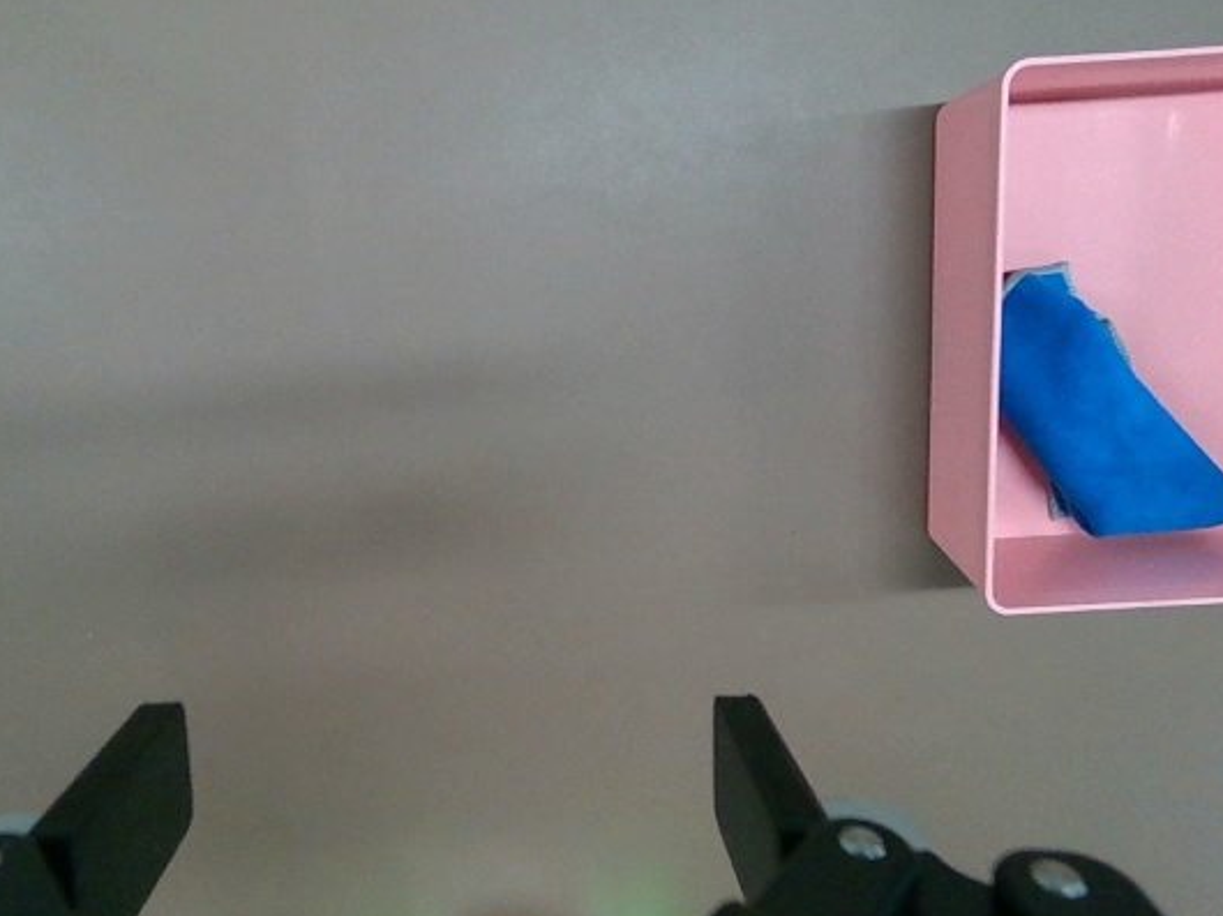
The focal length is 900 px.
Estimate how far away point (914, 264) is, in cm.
59.8
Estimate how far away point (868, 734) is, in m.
0.657
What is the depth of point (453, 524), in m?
0.634
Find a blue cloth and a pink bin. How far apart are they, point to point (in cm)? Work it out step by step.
Blue cloth: pixel (1111, 437), depth ≈ 57.2 cm
Pink bin: pixel (963, 338), depth ≈ 55.3 cm
Offset in the image plane ≈ 12.4 cm
Depth offset = 57.2 − 55.3 = 1.9 cm
Straight-line distance = √(offset in the image plane² + depth offset²) = √(12.4² + 1.9²) = 12.5 cm
